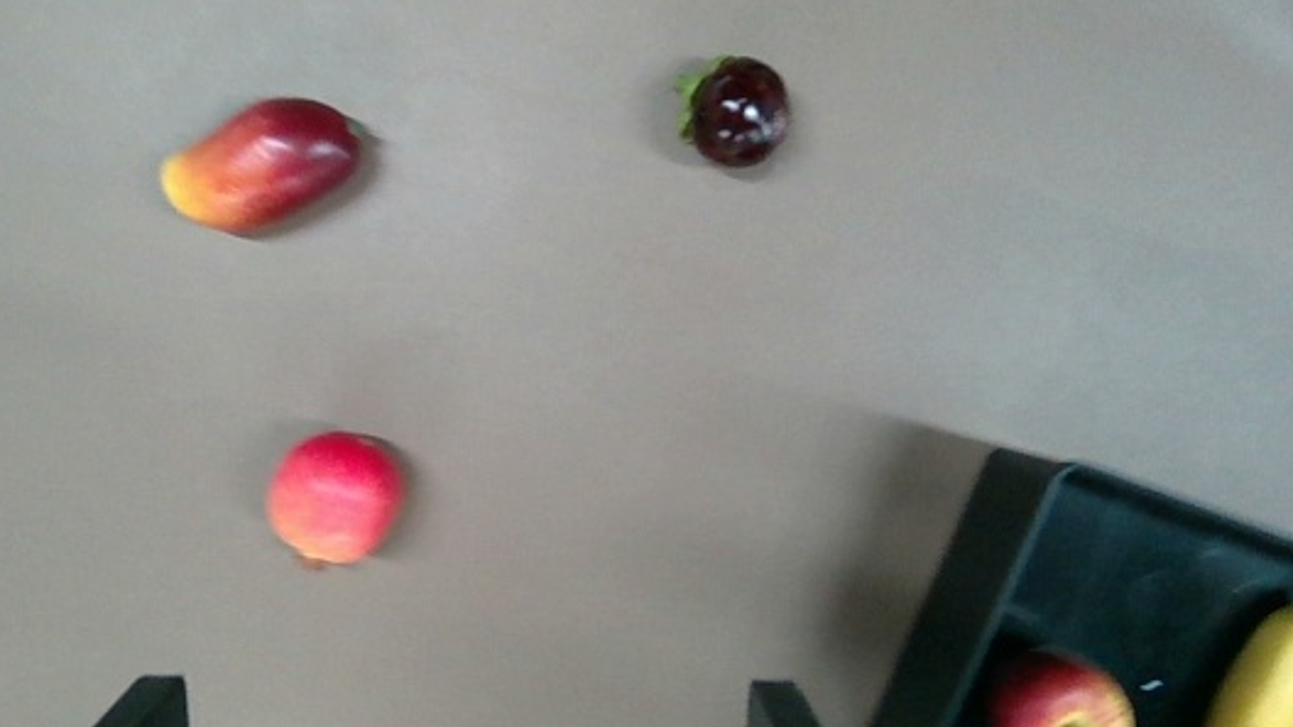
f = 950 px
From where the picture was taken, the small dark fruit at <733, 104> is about 53 centimeters away.
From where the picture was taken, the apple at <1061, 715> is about 54 centimeters away.
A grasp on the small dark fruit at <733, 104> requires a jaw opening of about 6 centimeters.
